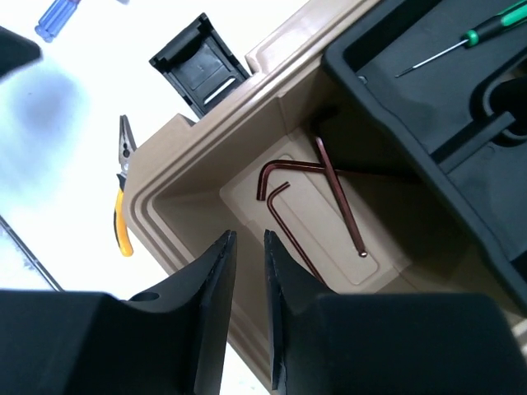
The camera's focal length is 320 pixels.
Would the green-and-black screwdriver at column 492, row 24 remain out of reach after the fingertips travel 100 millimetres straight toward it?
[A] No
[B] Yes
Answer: [B]
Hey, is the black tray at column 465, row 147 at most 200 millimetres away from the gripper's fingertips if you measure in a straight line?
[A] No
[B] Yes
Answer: [B]
